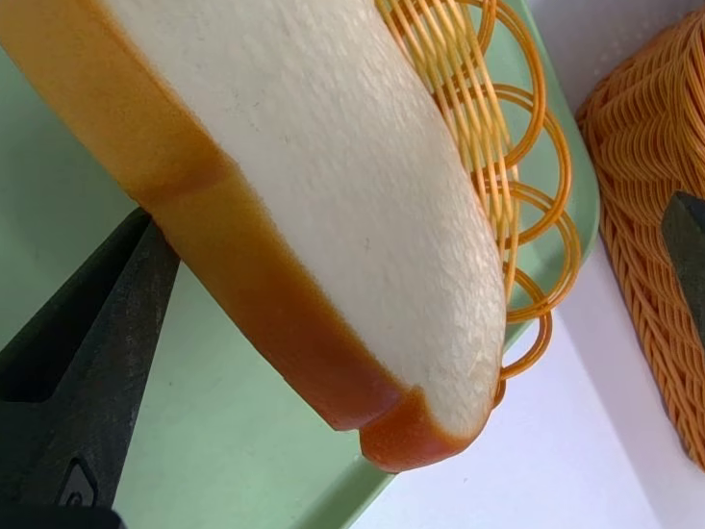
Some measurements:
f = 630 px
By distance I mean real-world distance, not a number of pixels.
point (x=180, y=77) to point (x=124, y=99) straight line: 9 mm
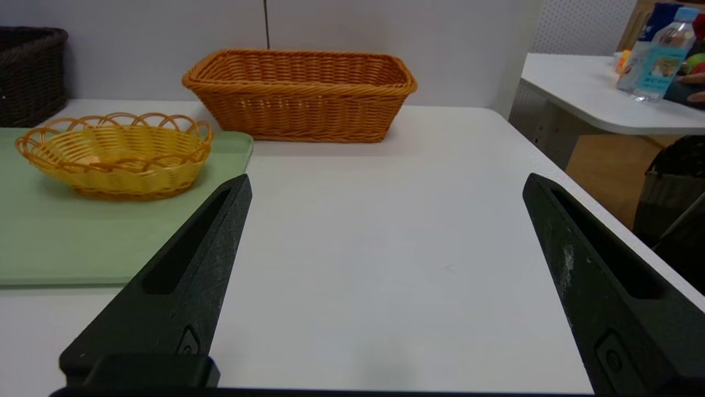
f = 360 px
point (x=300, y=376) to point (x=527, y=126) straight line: 1007 mm
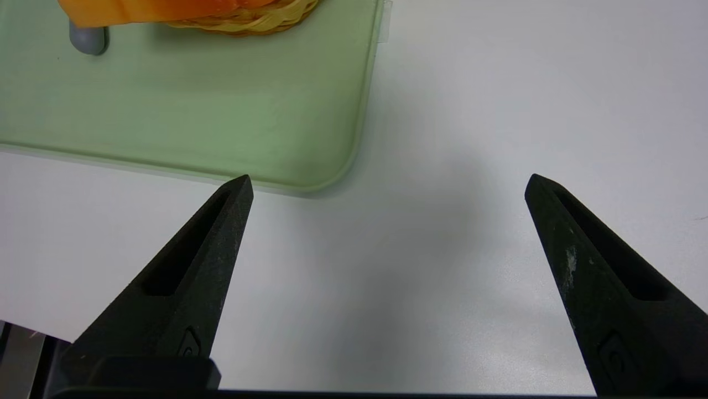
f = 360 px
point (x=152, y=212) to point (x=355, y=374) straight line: 190 mm
